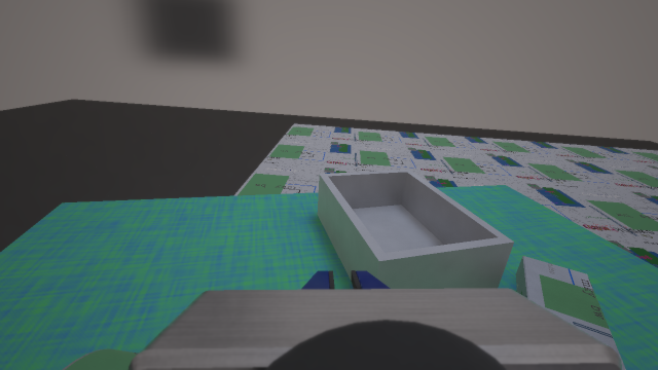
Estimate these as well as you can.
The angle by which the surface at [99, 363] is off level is 25°.
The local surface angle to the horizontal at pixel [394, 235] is 0°.
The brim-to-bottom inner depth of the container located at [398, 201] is 44 millimeters.
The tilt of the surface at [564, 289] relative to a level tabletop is 0°.
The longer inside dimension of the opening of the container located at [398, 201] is 144 millimeters.
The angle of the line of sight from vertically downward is 67°.
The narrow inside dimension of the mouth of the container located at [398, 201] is 99 millimeters.
